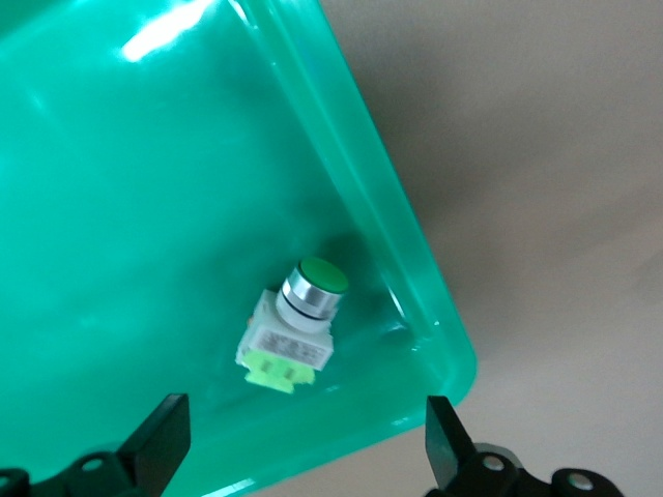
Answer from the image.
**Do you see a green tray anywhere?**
Yep.

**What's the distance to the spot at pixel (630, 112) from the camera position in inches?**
Approximately 6.9 inches.

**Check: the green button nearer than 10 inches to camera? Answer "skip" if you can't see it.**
Yep.

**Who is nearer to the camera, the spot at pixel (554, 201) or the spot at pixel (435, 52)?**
The spot at pixel (435, 52).

